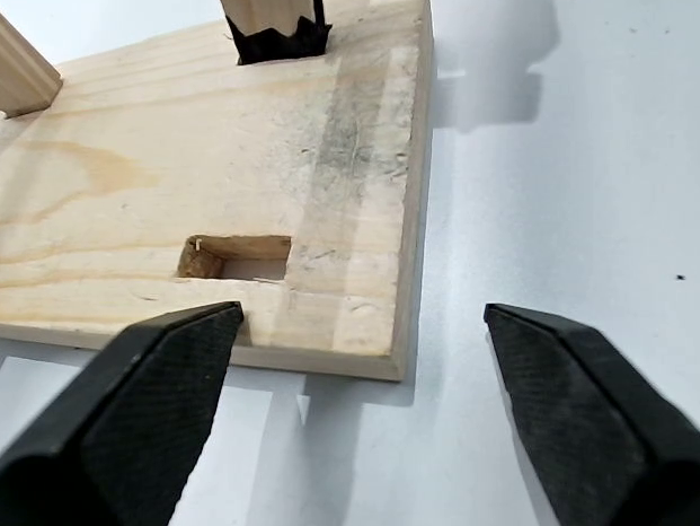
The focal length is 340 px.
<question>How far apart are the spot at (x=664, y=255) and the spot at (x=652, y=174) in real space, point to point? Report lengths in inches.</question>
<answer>1.2 inches</answer>
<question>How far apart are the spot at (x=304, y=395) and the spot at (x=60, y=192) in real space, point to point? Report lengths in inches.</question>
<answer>5.0 inches</answer>
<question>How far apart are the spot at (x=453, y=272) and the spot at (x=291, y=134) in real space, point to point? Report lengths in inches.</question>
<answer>2.9 inches</answer>
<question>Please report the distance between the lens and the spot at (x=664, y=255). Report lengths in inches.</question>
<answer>4.0 inches</answer>
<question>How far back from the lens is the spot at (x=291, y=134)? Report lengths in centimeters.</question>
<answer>12.2 centimeters</answer>
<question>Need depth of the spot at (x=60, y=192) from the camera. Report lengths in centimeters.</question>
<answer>14.2 centimeters</answer>
